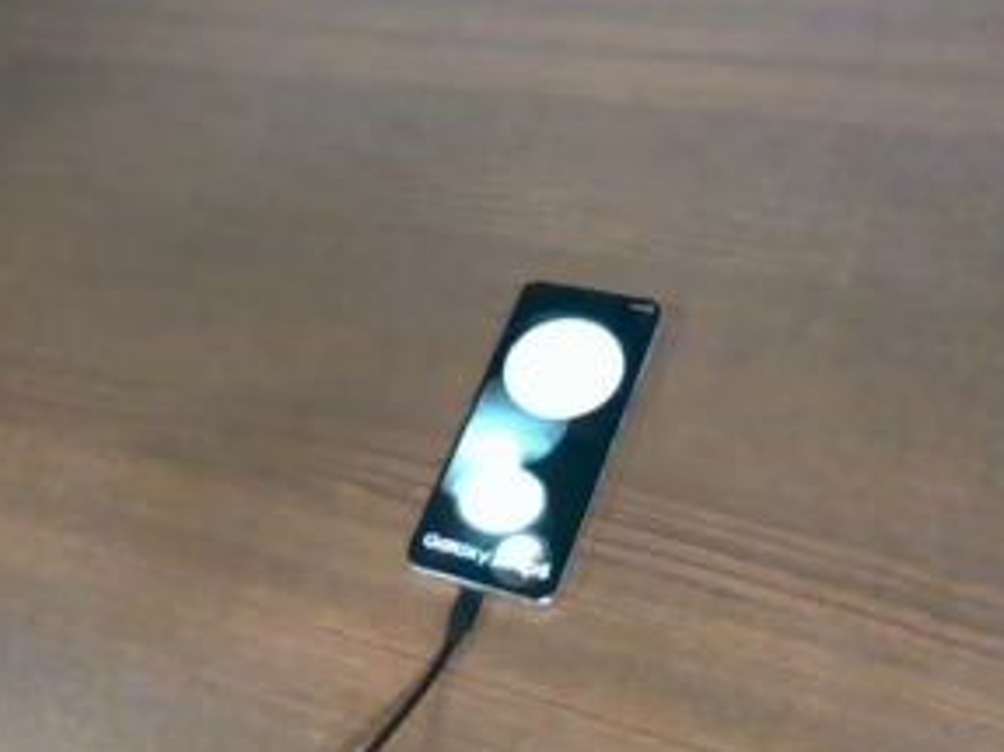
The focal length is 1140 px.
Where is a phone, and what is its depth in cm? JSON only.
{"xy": [505, 508], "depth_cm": 51.6}
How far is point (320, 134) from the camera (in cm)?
67.9
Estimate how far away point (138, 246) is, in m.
0.668
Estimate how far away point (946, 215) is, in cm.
54.2
